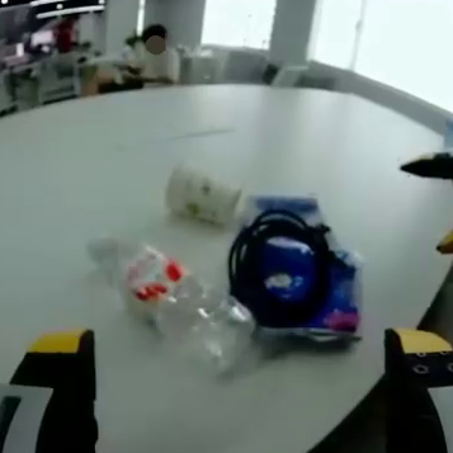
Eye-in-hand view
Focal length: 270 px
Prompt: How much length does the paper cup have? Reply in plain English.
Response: Probably 8.6 cm.

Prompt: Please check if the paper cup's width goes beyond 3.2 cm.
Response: Yep.

